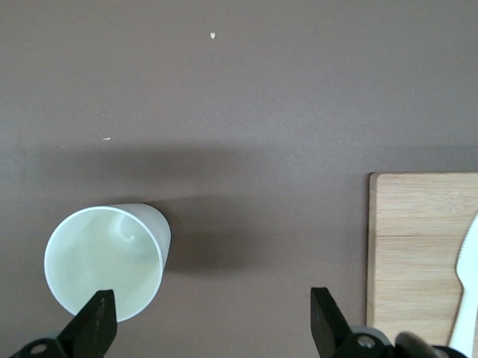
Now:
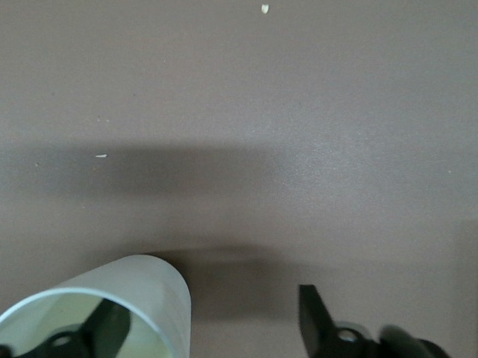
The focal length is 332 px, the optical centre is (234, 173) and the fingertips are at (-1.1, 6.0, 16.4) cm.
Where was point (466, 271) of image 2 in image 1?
[352, 207]
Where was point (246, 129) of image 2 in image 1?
[204, 122]
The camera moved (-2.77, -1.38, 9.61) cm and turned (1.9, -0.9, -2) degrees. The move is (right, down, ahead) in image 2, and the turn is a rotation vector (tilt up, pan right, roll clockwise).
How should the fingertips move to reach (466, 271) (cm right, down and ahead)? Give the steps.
Match in image 1: (352, 207)
Lens distortion: small
With the camera's turn undone = (352, 207) rotated by (-1.9, 0.9, 2) degrees = (357, 223)
Disparity in x = 357 − 466 = -109 px
Pixels from centre = 357 − 234 = 123 px
Depth = (focal length × move right − pixels from centre × move ahead) ÷ disparity = (332 × (-2.77) − 123 × 9.61) ÷ (-109) = (-919.64 − 1182.03) ÷ (-109) = -2101.67 ÷ (-109) = 19.3 cm
Right of the camera ≈ 13.7 cm
Down from the camera ≈ 5.8 cm
From the fingertips = (right, down, depth) − fingertips = (13.7, 5.8, 19.3) − (-1.1, 6.0, 16.4) = (14.8, -0.2, 2.9) cm
Would the fingertips close on that exact spot? no
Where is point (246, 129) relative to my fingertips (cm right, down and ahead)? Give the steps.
Match in image 1: (204, 122)
Lens distortion: small
With the camera's turn undone = (204, 122) rotated by (-1.9, 0.9, 2) degrees = (211, 132)
Disparity in x = 211 − 246 = -35 px
Pixels from centre = 211 − 234 = -23 px
Depth = (focal length × move right − pixels from centre × move ahead) ÷ disparity = (332 × (-2.77) − (-23) × 9.61) ÷ (-35) = (-919.64 − (-221.03)) ÷ (-35) = -698.61 ÷ (-35) = 20.0 cm
Right of the camera = (x − centre x) × depth ÷ focal length = (246 − 234) × 20.0 ÷ 332 = 0.7 cm
Down from the camera = (y − centre y) × depth ÷ focal length = (129 − 173) × 20.0 ÷ 332 = -2.7 cm
From the fingertips = (right, down, depth) − fingertips = (0.7, -2.7, 20.0) − (-1.1, 6.0, 16.4) = (1.8, -8.7, 3.6) cm
Would the fingertips close on that exact spot? no
